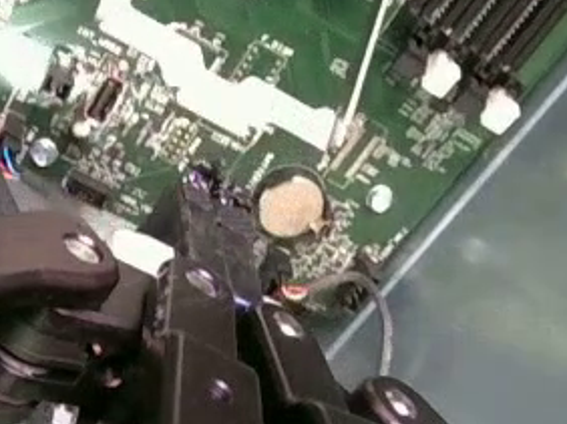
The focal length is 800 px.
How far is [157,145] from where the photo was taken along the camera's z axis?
230 millimetres

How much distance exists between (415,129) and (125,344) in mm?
149

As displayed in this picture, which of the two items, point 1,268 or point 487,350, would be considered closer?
point 1,268

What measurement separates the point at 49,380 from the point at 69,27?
12.9 centimetres

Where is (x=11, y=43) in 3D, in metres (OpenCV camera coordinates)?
(-0.073, -0.046, 0.209)

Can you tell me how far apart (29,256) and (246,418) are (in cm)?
3.6

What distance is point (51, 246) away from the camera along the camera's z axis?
0.107 meters

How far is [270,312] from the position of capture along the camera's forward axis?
0.133 meters

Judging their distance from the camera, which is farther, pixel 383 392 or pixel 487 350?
pixel 487 350

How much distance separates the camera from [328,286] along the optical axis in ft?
0.795

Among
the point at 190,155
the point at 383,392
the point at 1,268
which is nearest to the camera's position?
the point at 1,268

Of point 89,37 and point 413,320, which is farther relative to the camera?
point 413,320

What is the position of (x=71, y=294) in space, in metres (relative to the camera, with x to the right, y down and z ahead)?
(-0.029, 0.011, 0.104)

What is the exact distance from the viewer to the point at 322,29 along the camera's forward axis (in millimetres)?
223

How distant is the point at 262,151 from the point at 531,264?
78 millimetres

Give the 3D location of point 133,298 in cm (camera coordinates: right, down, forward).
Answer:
(-2.3, 1.3, 12.1)

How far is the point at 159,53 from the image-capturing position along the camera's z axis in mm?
217

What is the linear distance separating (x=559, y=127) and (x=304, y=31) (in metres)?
0.072

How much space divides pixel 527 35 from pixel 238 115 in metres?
0.079

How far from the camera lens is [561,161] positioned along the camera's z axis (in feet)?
0.728

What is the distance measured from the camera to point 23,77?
0.701 feet

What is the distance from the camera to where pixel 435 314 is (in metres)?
0.235

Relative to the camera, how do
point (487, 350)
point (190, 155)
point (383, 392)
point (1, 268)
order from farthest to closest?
point (190, 155)
point (487, 350)
point (383, 392)
point (1, 268)
